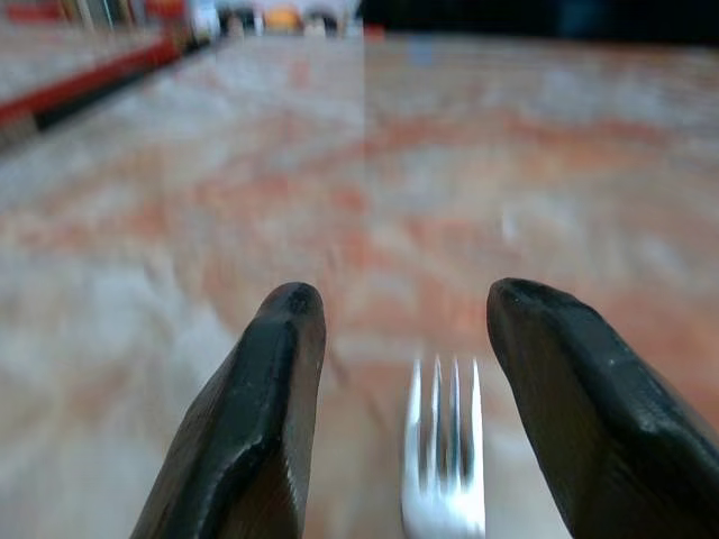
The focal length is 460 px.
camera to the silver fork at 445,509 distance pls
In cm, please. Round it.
13 cm.
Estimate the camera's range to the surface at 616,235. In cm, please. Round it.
25 cm.
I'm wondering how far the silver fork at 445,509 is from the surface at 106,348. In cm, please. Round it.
14 cm.
